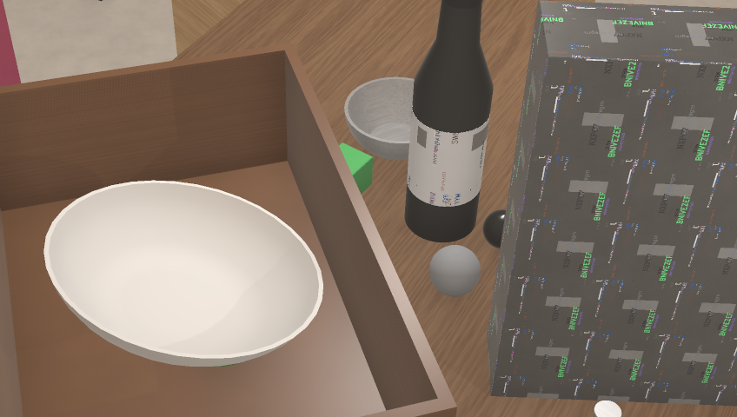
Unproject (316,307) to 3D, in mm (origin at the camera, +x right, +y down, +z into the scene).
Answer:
(-34, 64, 729)

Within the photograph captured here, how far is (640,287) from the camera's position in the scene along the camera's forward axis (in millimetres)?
723

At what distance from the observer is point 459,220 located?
905 millimetres

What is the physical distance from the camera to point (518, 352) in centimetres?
77.0

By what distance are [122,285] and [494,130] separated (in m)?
0.41

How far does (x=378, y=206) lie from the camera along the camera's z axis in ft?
3.11

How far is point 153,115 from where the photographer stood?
90.8cm

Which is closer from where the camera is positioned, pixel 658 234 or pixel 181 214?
pixel 658 234

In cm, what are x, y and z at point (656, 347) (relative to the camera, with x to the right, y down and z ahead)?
(19.5, 9.4, 76.2)

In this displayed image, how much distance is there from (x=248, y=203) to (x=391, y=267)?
0.434 ft

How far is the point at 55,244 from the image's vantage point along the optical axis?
2.360ft

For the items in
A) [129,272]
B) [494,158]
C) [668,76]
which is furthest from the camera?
[494,158]

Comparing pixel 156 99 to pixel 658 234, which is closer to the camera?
pixel 658 234

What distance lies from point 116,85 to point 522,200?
1.194 ft

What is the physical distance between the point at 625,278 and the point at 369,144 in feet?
1.01

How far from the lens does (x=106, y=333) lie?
25.95 inches

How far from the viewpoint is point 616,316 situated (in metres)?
0.74
